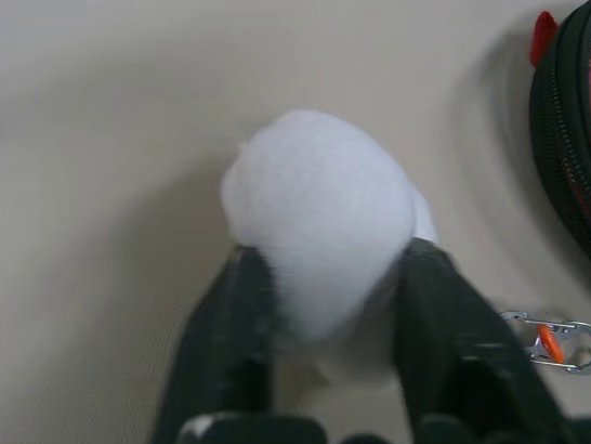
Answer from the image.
In terms of distance to the camera, between the point at (554, 190) and the point at (337, 322) the larger belongs to the point at (554, 190).
The range from the camera to the point at (325, 320) is 8 centimetres.
From the viewpoint of this photo, the white charm at (315, 223) is 8 centimetres away.
A straight line from the point at (446, 186) to the white charm at (315, 223) would be 8 centimetres long.
The straight-line distance between the point at (487, 182) and the point at (325, 320) is 10 centimetres.
The camera's distance to the point at (535, 339) is greater than its distance to the point at (324, 350) by 5 centimetres.
Judging by eye, the point at (487, 182) is 15 centimetres from the camera.
